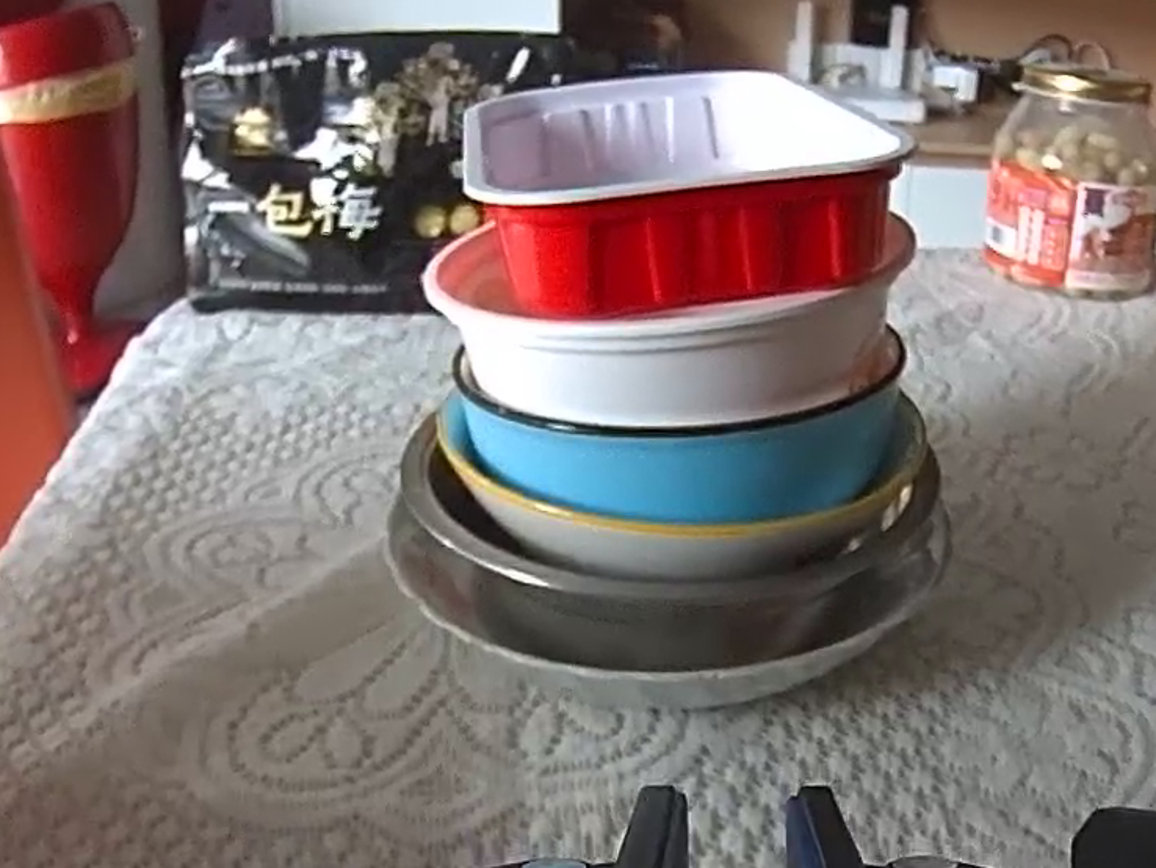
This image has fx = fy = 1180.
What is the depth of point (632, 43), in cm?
187.4
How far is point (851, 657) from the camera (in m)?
0.357
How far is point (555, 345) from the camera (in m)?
0.299
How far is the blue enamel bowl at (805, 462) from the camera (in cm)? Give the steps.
Actual size ≈ 12.7 cm
Opposite edges: (466, 446), (894, 424)
Apparent size = √((894 − 466)² + (446 − 424)²) = 429 px
Depth = focal length × actual size / apparent size = 1180 × 12.7 / 429 = 34.9 cm
